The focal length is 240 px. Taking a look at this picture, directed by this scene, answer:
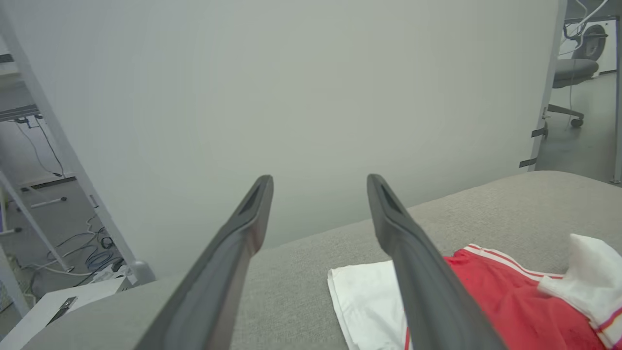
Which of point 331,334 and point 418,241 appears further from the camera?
point 331,334

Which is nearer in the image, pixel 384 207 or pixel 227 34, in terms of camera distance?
pixel 384 207

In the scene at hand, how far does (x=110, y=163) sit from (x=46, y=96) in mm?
173

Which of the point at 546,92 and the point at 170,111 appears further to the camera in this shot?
the point at 546,92

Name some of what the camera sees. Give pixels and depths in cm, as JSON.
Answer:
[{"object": "garment", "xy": [490, 301], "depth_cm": 24.6}]

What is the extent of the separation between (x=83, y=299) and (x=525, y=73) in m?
1.346

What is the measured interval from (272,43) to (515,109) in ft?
2.160

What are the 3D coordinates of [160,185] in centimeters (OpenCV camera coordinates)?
(-35.7, 4.4, 55.8)

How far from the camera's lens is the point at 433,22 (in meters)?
0.504

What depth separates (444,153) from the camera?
64.0cm

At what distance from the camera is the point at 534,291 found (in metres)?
0.220

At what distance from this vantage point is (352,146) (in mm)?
591

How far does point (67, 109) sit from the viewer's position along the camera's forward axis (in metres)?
0.464

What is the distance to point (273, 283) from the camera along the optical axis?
0.333 m

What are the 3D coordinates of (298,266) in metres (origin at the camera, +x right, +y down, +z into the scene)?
(-0.018, 0.151, 0.358)

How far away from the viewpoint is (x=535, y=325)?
184 millimetres

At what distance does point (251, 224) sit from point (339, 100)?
0.505 metres

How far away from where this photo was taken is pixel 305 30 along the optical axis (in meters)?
0.477
